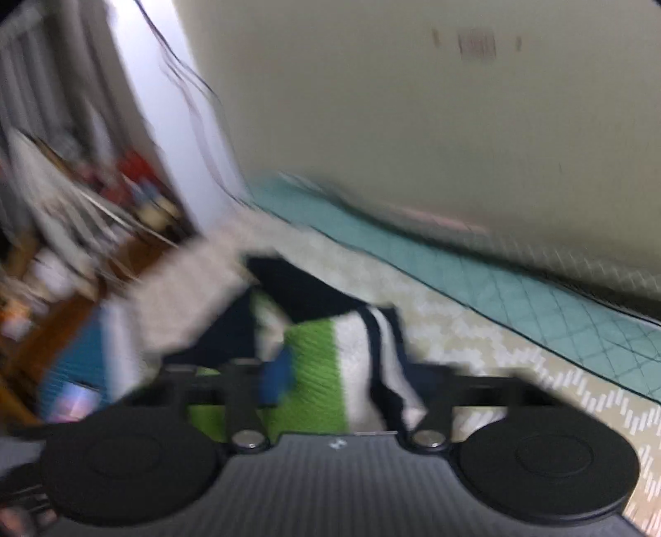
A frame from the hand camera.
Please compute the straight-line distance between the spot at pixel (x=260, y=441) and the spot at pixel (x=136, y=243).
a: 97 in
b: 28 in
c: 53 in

b: 28 in

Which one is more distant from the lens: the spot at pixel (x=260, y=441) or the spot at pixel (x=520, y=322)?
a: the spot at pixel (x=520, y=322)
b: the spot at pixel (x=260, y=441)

a: the spot at pixel (x=520, y=322)

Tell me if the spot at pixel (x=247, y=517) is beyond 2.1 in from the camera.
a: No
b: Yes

a: No

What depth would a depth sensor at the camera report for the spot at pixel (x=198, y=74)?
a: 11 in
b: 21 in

b: 21 in

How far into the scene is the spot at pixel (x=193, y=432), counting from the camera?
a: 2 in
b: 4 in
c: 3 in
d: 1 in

a: 2 in

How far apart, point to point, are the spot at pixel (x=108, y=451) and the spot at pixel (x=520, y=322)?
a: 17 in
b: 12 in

b: 12 in

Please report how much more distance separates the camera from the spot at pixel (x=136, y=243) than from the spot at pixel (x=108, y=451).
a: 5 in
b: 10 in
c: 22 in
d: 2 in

c: 22 in

